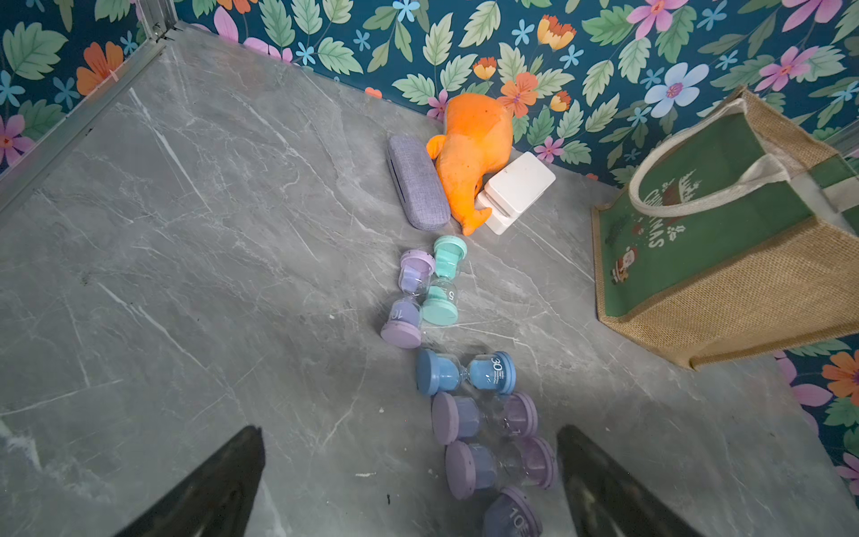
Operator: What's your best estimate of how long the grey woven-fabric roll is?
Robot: 0.150 metres.
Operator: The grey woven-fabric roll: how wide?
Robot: 0.061 metres.
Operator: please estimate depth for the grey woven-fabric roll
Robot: 0.405 metres.
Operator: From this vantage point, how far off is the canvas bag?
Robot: 0.328 metres.
